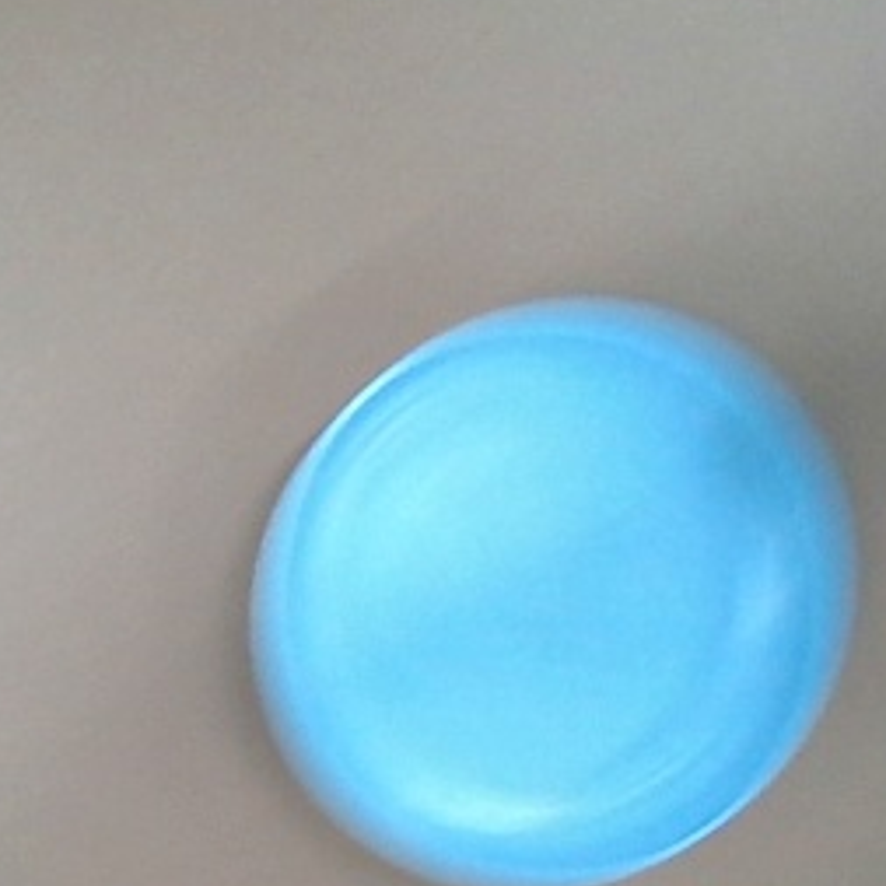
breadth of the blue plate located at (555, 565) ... 21.1 centimeters
